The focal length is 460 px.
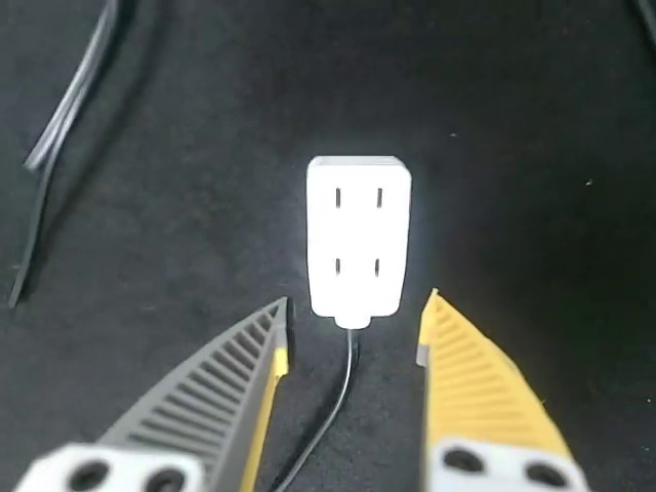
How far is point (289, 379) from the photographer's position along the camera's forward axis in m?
0.181

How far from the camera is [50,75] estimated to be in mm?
144

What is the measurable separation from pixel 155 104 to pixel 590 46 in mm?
130

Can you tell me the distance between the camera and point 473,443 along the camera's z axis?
7.8 centimetres

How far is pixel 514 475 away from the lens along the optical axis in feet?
0.233

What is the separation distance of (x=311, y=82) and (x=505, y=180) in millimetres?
69

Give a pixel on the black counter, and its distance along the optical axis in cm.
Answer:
(533, 123), 14.2 cm

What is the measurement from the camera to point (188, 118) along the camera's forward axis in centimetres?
14.7

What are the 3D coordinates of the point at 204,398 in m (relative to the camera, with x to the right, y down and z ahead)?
(-0.022, 0.031, 0.091)

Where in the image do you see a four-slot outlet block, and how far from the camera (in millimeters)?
(359,236), 135 millimeters

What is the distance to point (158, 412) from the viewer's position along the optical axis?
8.6cm

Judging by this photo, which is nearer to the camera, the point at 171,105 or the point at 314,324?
the point at 171,105

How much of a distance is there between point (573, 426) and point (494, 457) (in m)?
0.135

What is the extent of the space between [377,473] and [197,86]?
0.165 metres

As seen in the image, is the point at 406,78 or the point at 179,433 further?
the point at 406,78

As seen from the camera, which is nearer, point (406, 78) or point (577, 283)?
point (406, 78)

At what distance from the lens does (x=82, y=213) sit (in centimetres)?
16.0

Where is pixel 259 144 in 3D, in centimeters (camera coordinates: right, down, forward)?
(-1.8, -3.1, 14.9)

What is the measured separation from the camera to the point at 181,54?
0.460 ft
